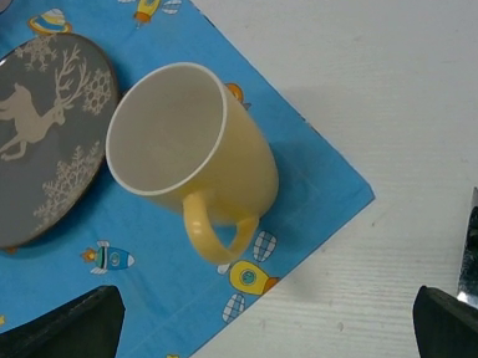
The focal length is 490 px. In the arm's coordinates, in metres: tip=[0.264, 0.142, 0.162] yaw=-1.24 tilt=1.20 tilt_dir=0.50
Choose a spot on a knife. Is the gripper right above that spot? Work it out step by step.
Knife: at (474, 270)
Spot straight below the gripper: (376, 338)
Offset right in the image ≈ 0.059 m
Offset up in the image ≈ 0.035 m
Image right, in the arm's axes = (cos(yaw), sin(yaw)) = (cos(-1.24), sin(-1.24)) = (0.325, -0.946)
Image up, in the arm's axes = (-sin(yaw), cos(yaw)) = (0.946, 0.325)
Move = offset right × image right + offset up × image up = 0.059 × (0.325, -0.946) + 0.035 × (0.946, 0.325) = (0.052, -0.044) m
Target = tip + move = (0.264, 0.142) + (0.052, -0.044) = (0.316, 0.098) m
Length of the move = √(0.052² + (-0.044)²) = 0.068 m
Lined up (within 0.02 m)? 0.068 ≥ 0.02, so no
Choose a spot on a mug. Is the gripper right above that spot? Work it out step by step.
Mug: at (187, 149)
Spot straight below the gripper: (376, 338)
Offset right in the image ≈ -0.102 m
Offset up in the image ≈ 0.119 m
Image right, in the arm's axes = (cos(yaw), sin(yaw)) = (cos(-1.24), sin(-1.24)) = (0.325, -0.946)
Image up, in the arm's axes = (-sin(yaw), cos(yaw)) = (0.946, 0.325)
Move = offset right × image right + offset up × image up = -0.102 × (0.325, -0.946) + 0.119 × (0.946, 0.325) = (0.079, 0.135) m
Target = tip + move = (0.264, 0.142) + (0.079, 0.135) = (0.343, 0.277) m
Length of the move = √(0.079² + 0.135²) = 0.156 m
Lined up (within 0.02 m)? 0.156 ≥ 0.02, so no
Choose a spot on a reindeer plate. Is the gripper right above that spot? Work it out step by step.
Reindeer plate: at (26, 142)
Spot straight below the gripper: (376, 338)
Offset right in the image ≈ -0.312 m
Offset up in the image ≈ 0.190 m
Image right, in the arm's axes = (cos(yaw), sin(yaw)) = (cos(-1.24), sin(-1.24)) = (0.325, -0.946)
Image up, in the arm's axes = (-sin(yaw), cos(yaw)) = (0.946, 0.325)
Move = offset right × image right + offset up × image up = -0.312 × (0.325, -0.946) + 0.190 × (0.946, 0.325) = (0.078, 0.357) m
Target = tip + move = (0.264, 0.142) + (0.078, 0.357) = (0.342, 0.499) m
Length of the move = √(0.078² + 0.357²) = 0.365 m
Lined up (within 0.02 m)? 0.365 ≥ 0.02, so no
